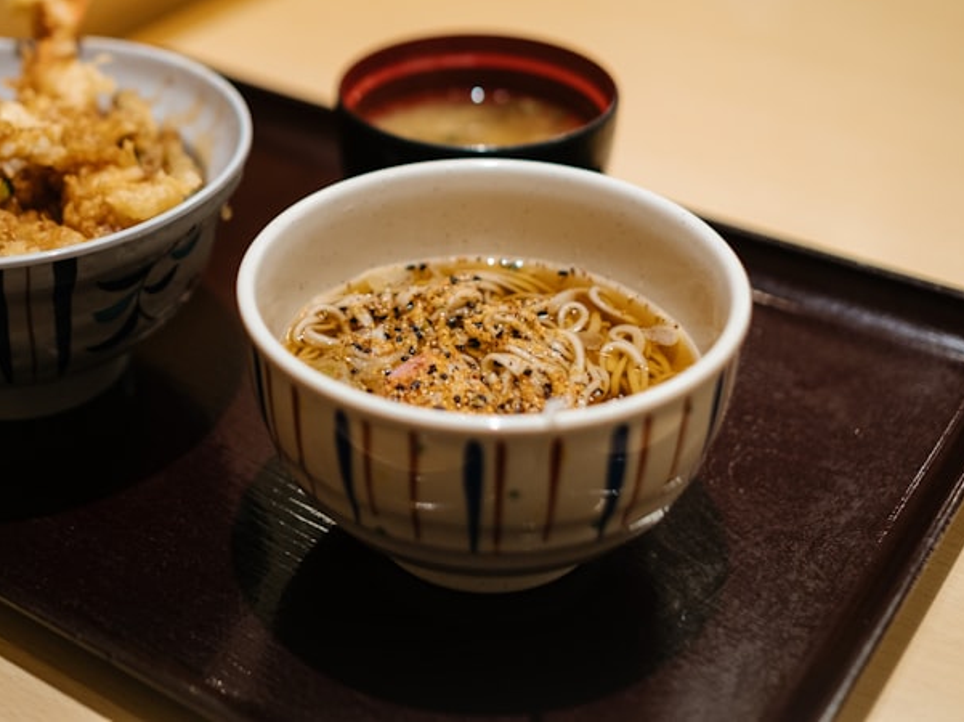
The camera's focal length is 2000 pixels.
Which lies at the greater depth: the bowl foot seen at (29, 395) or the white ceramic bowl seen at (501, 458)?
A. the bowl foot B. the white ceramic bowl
A. the bowl foot
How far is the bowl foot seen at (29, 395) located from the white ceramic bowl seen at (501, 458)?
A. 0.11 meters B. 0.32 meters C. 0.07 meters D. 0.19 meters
D. 0.19 meters
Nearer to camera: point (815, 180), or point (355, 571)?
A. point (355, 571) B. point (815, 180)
A. point (355, 571)
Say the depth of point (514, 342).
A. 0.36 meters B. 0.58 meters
B. 0.58 meters
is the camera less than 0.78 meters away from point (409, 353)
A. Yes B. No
A. Yes
